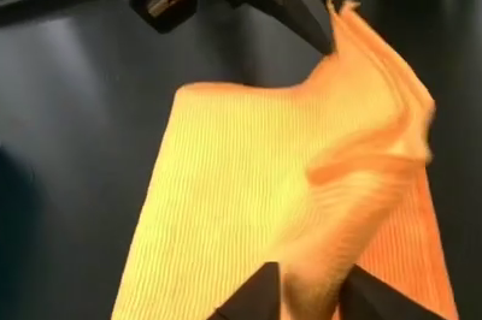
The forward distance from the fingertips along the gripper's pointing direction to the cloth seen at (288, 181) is 9.4 cm.
